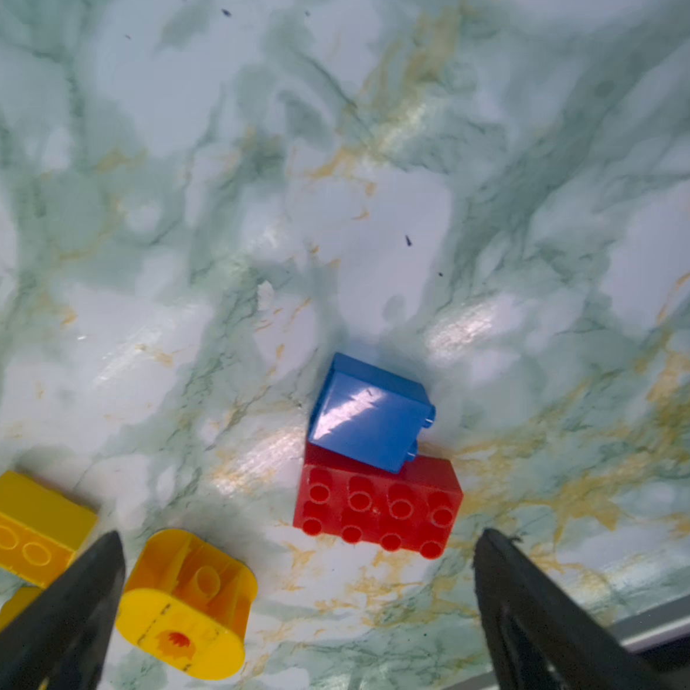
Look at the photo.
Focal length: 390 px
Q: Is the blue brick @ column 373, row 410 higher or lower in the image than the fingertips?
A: Higher
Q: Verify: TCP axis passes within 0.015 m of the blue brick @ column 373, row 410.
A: No
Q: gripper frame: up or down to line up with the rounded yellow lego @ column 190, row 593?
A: Down
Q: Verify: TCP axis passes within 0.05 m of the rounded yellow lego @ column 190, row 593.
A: No
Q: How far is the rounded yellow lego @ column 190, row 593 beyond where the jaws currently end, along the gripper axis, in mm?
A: Approximately 45 mm
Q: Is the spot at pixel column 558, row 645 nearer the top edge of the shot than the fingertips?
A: No
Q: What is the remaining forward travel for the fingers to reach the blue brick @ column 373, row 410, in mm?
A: Approximately 57 mm
